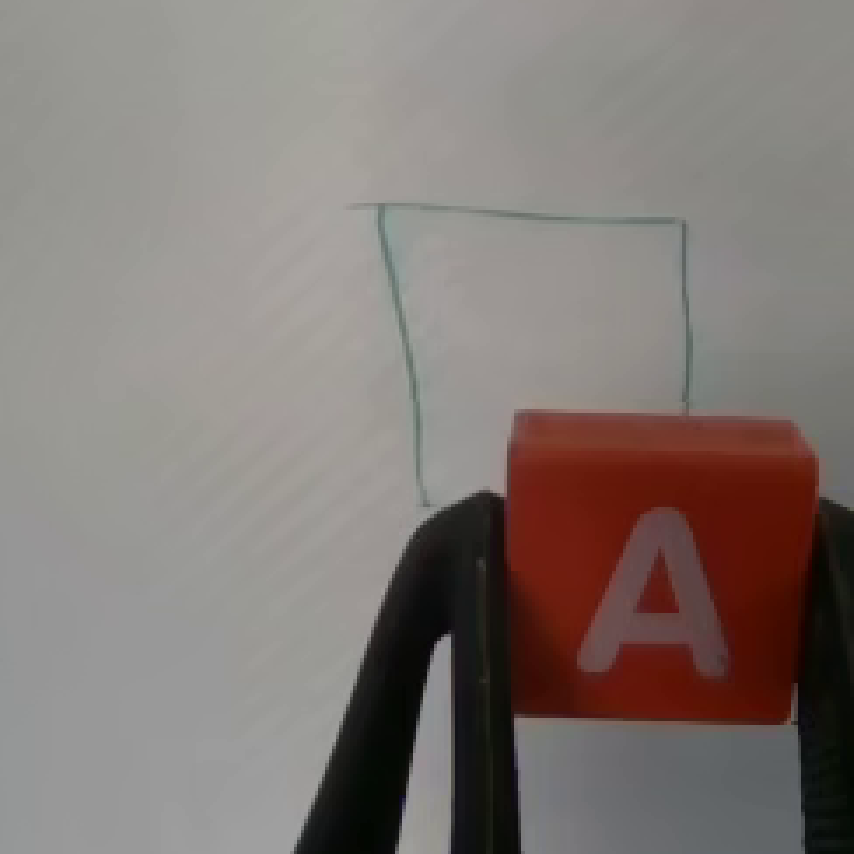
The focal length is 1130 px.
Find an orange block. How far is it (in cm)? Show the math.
Position in the image: (656, 502)
Endpoints: (654, 719), (664, 418)
Size in pixels = √((664 - 654)² + (719 - 418)²) = 301 px
True size ≈ 3.0 cm
Distance from the camera = focal length × true size / size in pixels = 1130 × 3.0 / 301 = 11.3 cm
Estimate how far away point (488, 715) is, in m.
0.09
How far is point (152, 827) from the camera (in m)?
0.21
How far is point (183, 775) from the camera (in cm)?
20.4
